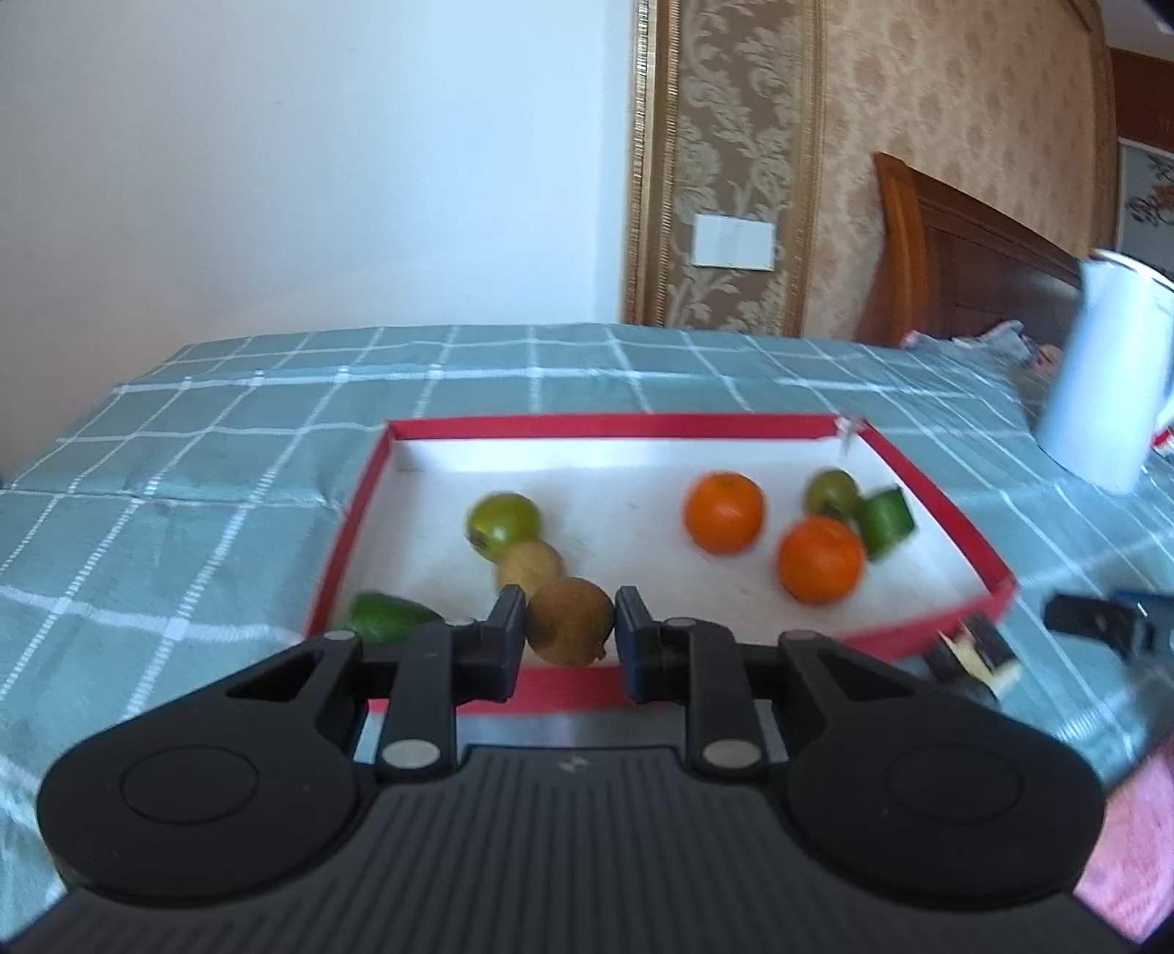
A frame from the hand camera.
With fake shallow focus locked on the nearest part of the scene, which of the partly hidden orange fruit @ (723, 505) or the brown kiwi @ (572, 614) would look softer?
The partly hidden orange fruit
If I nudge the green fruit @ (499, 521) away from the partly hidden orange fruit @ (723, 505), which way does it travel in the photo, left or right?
Left
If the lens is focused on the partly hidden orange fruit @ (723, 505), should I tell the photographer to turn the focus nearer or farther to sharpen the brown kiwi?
Nearer
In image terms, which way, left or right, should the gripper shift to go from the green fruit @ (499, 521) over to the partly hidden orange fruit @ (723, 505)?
Right
